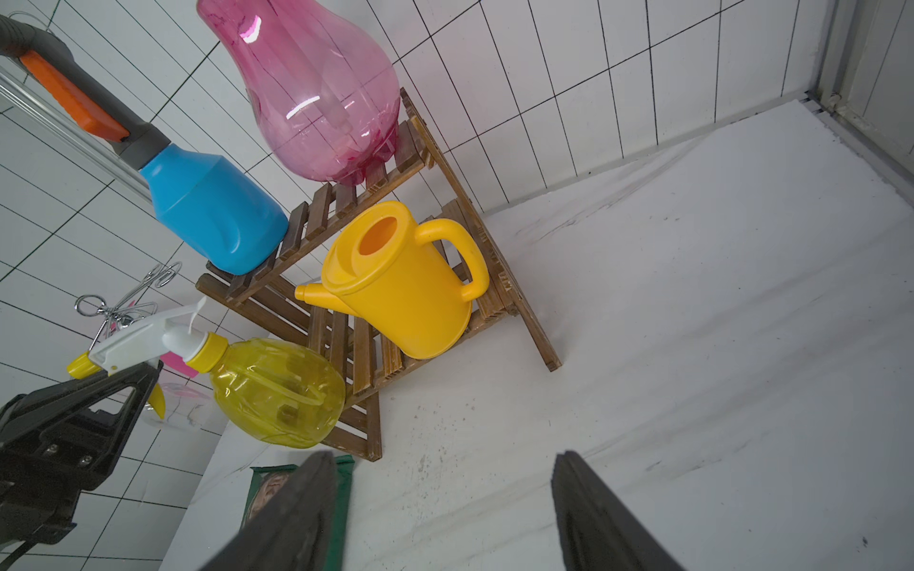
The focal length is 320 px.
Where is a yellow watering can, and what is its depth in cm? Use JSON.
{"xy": [392, 282], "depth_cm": 25.2}
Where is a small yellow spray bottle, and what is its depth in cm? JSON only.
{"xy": [277, 385], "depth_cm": 28.9}
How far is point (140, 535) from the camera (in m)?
0.63
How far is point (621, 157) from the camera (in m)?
0.57
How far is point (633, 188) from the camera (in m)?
0.50
